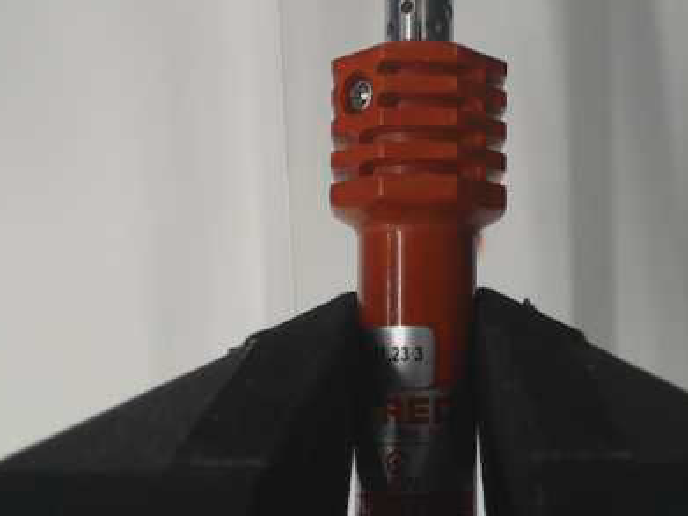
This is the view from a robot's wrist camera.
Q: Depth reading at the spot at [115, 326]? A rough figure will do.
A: 10 inches
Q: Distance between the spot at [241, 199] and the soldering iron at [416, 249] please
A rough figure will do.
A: 4 inches
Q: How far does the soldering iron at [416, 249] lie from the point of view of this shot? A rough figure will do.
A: 6 inches
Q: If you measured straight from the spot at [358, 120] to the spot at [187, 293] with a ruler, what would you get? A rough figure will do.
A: 4 inches
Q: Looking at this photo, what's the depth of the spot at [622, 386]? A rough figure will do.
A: 4 inches
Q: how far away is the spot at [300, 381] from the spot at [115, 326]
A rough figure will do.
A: 6 inches
